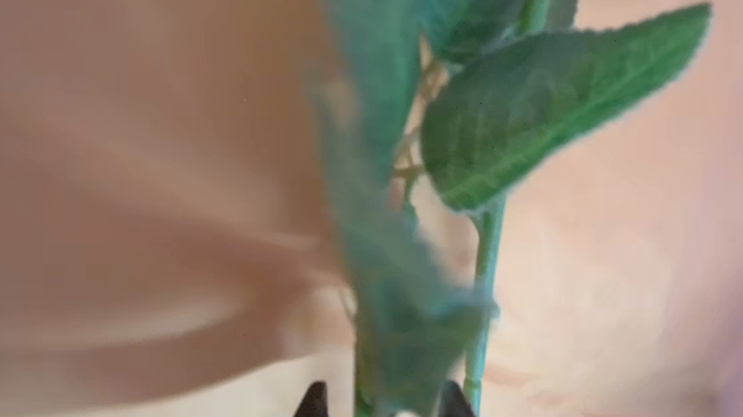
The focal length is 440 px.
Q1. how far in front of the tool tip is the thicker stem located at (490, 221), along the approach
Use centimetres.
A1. Around 4.1 centimeters.

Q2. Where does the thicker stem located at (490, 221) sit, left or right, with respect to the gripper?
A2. Right.

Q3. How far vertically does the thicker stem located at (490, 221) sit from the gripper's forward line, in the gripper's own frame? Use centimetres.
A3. 1.5 centimeters up.

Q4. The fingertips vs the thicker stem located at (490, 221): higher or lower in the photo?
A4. Lower.

